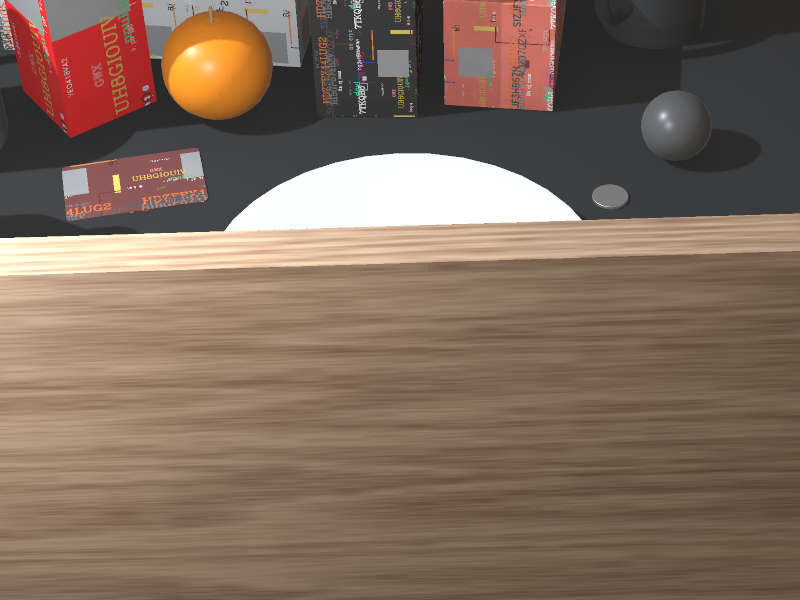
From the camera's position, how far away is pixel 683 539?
0.705m

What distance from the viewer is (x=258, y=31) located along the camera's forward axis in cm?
110.0

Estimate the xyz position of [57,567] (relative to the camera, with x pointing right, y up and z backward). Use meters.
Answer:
(-0.140, -0.109, -0.712)

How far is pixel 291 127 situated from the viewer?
111.3 cm

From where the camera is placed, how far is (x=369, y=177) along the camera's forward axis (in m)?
1.050

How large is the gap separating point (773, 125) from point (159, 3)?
405mm

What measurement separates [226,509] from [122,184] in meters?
0.427

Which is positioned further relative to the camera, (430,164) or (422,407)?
(430,164)

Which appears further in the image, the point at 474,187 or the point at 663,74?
the point at 663,74

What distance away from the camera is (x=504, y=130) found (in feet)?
3.622

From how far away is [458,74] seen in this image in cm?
110.7

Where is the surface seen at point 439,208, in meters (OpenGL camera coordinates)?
(0.024, 0.054, -1.037)

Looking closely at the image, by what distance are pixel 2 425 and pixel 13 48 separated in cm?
58.4

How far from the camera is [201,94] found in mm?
1083

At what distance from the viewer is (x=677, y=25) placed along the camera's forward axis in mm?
1155

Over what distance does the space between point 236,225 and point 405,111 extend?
15.9 cm

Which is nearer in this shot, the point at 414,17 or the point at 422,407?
the point at 422,407
